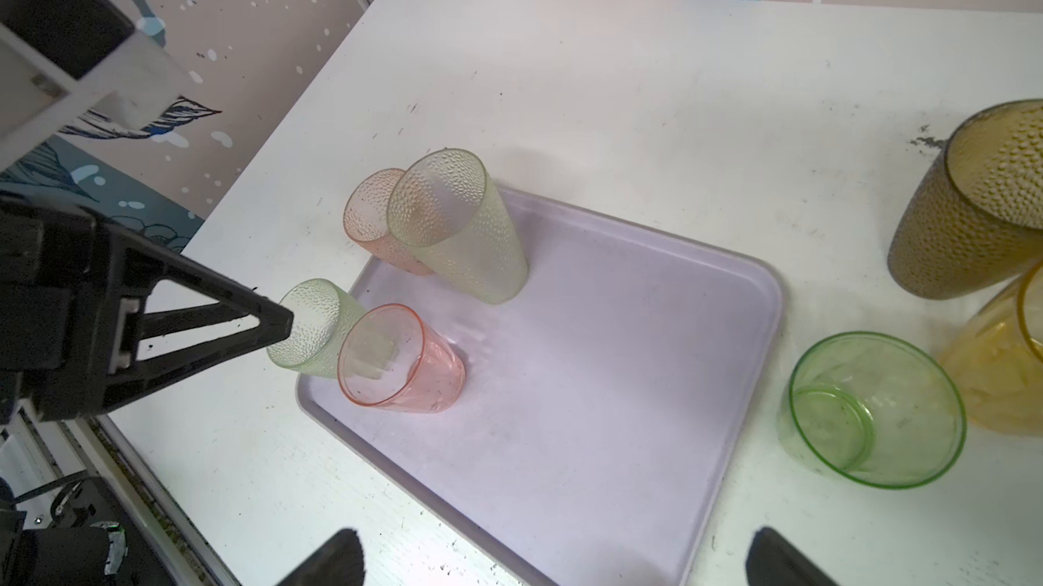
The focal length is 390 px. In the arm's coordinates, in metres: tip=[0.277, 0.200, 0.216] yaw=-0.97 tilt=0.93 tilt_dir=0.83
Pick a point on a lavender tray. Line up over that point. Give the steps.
Lavender tray: at (574, 416)
Where the gripper would land: (639, 525)
Gap right in the image ≈ -0.043 m
Gap up in the image ≈ 0.073 m
Image right, in the arm's axes = (cos(yaw), sin(yaw)) = (cos(-0.97), sin(-0.97)) = (0.565, -0.825)
Image up, in the arm's axes = (-sin(yaw), cos(yaw)) = (0.825, 0.565)
Move = gap right × image right + gap up × image up = -0.043 × (0.565, -0.825) + 0.073 × (0.825, 0.565) = (0.036, 0.077) m
Goal = tip + move = (0.277, 0.200) + (0.036, 0.077) = (0.313, 0.277) m
Length of the move = √(0.036² + 0.077²) = 0.085 m
Lined up to begin with (within 0.02 m)? 0.085 ≥ 0.02, so no
